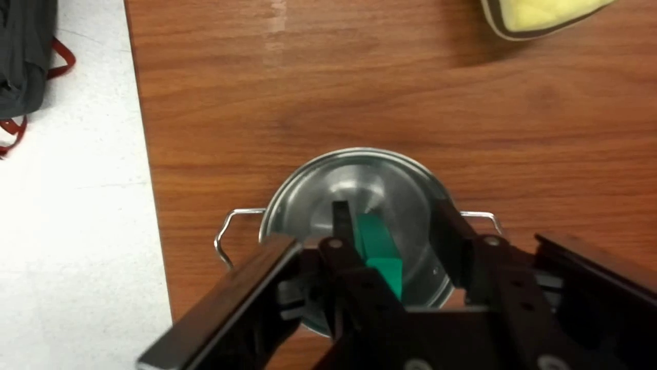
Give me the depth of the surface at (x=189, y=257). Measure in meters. 0.220
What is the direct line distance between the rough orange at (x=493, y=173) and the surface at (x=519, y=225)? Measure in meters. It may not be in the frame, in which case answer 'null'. null
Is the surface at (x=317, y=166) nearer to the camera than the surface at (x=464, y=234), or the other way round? surface at (x=464, y=234)
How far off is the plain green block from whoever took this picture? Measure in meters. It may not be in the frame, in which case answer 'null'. 0.168
